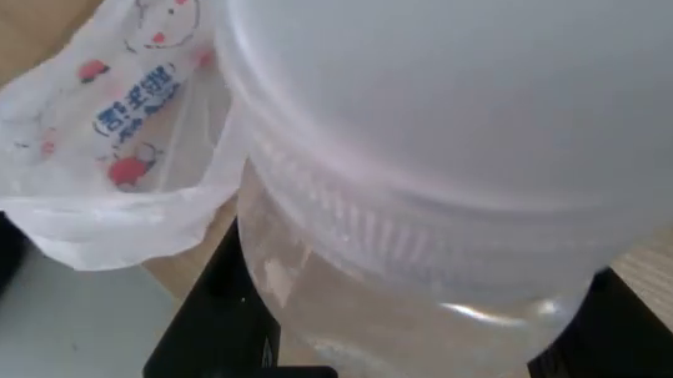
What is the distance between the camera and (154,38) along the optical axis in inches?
15.94

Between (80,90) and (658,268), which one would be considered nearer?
(658,268)

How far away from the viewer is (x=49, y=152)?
370 mm

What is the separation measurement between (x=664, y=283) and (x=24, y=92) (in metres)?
0.481

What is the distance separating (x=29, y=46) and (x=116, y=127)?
12.77 inches

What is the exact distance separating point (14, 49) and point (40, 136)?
352 mm

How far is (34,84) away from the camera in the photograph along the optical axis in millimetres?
351

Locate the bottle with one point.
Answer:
(455,131)

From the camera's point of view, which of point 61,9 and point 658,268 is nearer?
point 658,268

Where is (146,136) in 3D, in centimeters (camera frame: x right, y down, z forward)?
(-20.3, -5.7, 44.5)

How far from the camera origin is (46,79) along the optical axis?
358 mm

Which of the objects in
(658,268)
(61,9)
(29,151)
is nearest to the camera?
(658,268)

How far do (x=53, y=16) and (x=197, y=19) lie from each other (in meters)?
0.349

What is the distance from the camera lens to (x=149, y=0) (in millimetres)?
395

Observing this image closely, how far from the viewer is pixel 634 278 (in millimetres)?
232

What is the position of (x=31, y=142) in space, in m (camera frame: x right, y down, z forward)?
(-0.258, -0.039, 0.354)

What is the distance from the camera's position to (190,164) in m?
0.415

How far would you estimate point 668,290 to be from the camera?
8.79 inches
